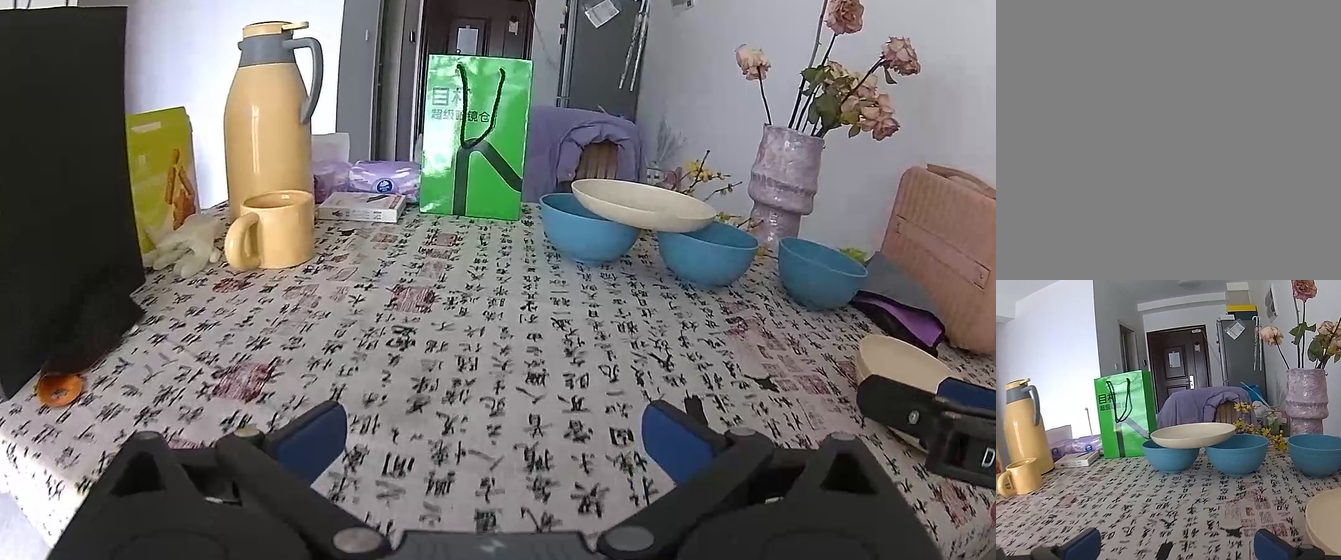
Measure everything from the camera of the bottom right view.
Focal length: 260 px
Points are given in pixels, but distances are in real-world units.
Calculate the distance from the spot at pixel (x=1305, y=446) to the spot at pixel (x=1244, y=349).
Somewhere around 9.2 feet.

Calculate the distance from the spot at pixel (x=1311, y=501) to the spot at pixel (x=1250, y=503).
Somewhere around 0.4 feet.

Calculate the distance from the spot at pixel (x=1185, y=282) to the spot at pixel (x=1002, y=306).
Somewhere around 9.2 feet.

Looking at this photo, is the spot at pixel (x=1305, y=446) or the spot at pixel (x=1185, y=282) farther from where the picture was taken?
The spot at pixel (x=1185, y=282) is more distant.

